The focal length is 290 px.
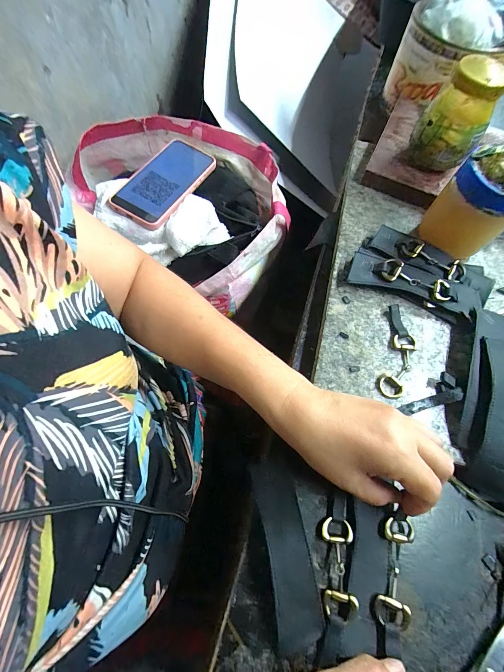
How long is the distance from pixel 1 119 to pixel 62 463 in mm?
211

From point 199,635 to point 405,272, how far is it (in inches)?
20.71

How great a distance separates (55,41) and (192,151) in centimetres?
27.7

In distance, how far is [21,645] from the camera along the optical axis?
14.8cm

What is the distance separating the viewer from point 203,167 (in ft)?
1.494

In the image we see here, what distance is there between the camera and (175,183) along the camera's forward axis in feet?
1.432

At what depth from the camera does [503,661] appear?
0.202 meters

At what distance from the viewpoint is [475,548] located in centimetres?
23.9

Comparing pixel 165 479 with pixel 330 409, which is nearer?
pixel 330 409

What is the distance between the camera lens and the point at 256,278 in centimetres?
48.0

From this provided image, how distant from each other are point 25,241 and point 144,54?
31.70 inches

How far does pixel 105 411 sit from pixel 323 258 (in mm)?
285

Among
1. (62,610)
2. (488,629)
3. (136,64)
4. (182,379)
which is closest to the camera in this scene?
(62,610)

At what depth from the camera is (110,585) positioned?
0.229m

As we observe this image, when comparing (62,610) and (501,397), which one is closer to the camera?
(62,610)

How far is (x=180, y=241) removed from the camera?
0.387 metres

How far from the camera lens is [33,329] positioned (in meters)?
0.170

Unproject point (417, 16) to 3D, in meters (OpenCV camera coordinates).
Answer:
(0.223, -0.429, 0.404)

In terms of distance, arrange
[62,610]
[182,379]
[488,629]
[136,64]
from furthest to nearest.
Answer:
[136,64], [182,379], [488,629], [62,610]

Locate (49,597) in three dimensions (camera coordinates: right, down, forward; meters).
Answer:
(-0.120, 0.155, 0.169)

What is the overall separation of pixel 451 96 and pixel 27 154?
0.390 meters

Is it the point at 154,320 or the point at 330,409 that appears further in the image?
the point at 154,320

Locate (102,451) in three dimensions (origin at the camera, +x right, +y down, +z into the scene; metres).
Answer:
(-0.105, 0.082, 0.205)
